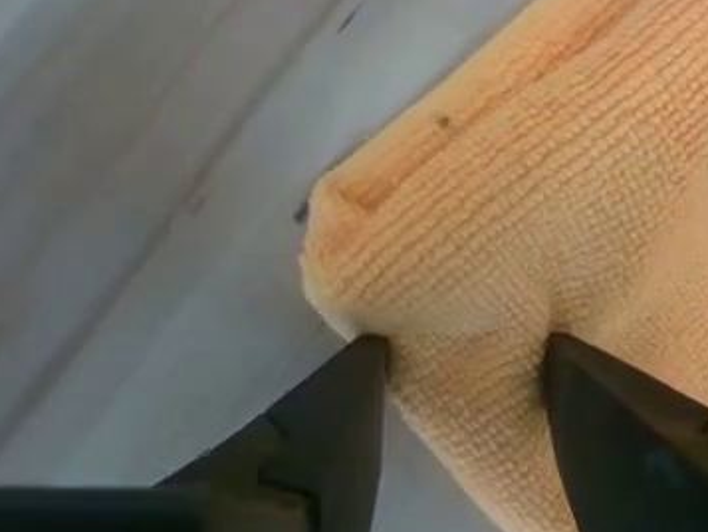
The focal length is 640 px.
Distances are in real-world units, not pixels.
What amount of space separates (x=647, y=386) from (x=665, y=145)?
0.042 m

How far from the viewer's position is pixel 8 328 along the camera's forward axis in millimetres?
97

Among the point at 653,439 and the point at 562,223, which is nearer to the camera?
the point at 653,439

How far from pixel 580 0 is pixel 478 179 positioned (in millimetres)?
37

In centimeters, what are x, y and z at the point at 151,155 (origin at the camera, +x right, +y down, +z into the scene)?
(-3.0, -1.7, 9.9)

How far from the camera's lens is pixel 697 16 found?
99mm

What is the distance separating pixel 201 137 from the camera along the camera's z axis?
0.331ft

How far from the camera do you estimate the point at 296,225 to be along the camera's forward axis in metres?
0.105

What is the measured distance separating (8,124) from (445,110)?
0.211 ft

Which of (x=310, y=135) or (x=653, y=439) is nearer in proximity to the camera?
(x=653, y=439)

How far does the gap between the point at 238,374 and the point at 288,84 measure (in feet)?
0.154

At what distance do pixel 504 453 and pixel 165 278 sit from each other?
61mm

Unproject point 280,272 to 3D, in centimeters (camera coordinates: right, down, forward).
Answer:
(-1.2, 0.1, 10.5)

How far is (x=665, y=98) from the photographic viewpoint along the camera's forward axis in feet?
0.323

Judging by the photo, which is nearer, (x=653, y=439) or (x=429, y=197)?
(x=653, y=439)

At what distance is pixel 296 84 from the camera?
0.104 m

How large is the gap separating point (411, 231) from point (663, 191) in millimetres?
44

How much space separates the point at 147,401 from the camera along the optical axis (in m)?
0.102

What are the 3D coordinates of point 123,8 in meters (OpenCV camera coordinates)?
(-0.034, -0.038, 0.097)

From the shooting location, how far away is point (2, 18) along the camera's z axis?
94mm

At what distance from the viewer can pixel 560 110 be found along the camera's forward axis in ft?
0.318
